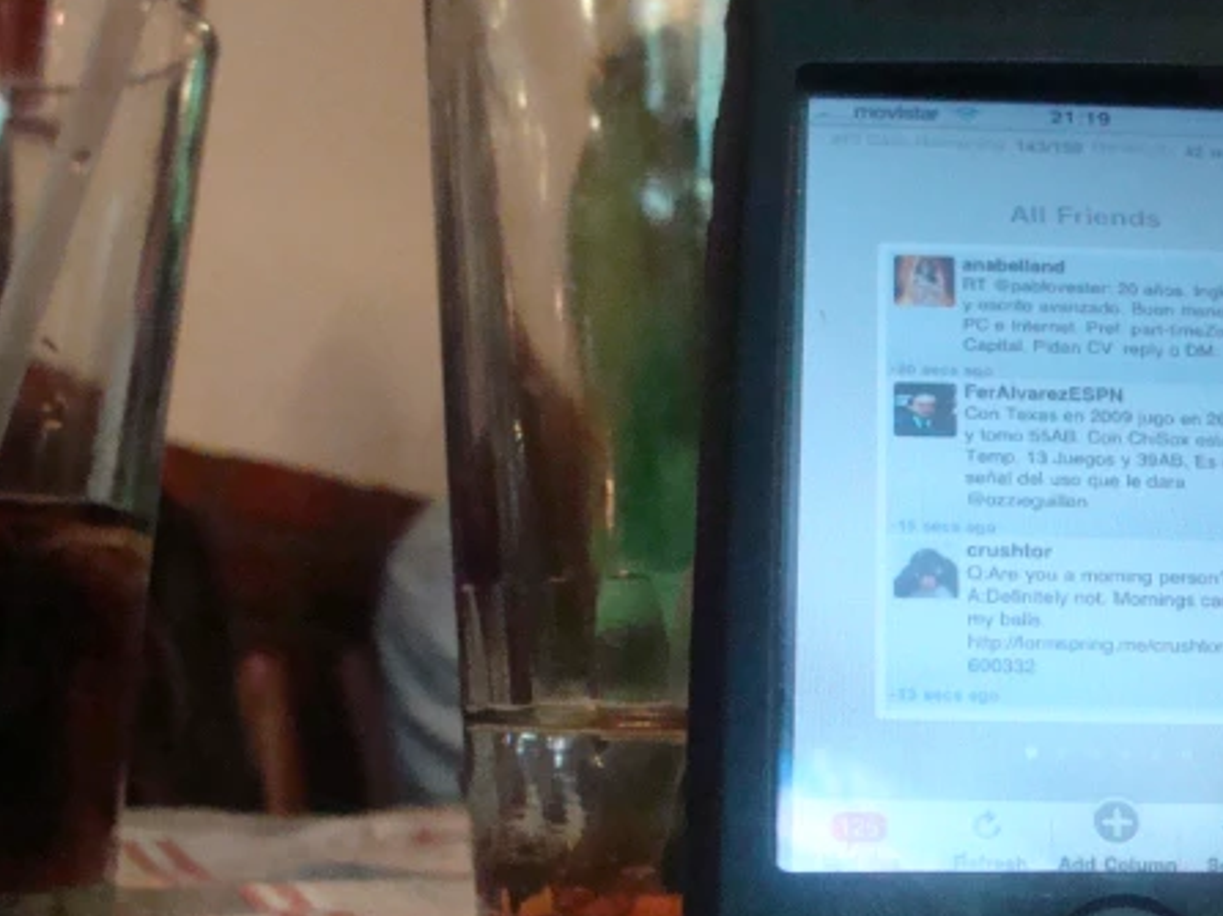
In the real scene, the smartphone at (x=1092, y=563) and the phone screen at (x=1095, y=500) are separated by 0.6 centimetres, point to point.
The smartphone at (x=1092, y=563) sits 24.5 centimetres from the camera.
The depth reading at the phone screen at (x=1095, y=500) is 24.6 centimetres.
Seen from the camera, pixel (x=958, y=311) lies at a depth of 25.1 centimetres.
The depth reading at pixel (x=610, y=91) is 27.2 centimetres.
